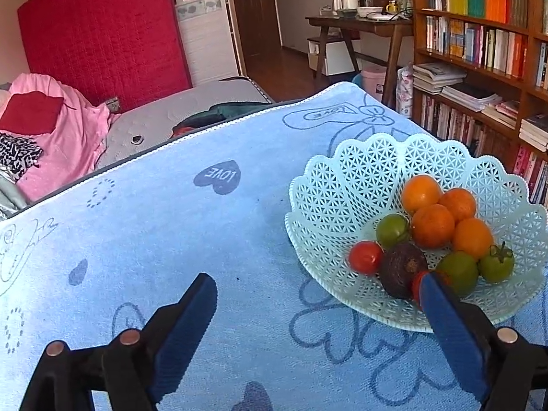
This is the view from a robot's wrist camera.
Which direction, right or left, would a camera pan that heads toward the dark brown wrinkled fruit at (x=405, y=260)?
Answer: right
Is less or more of the dark brown wrinkled fruit at (x=405, y=260) found on the photo's left half than on its right half?
Answer: less
Because of the small red tomato at (x=365, y=256), which side of the frame is the risky lane, left or right?
Answer: right
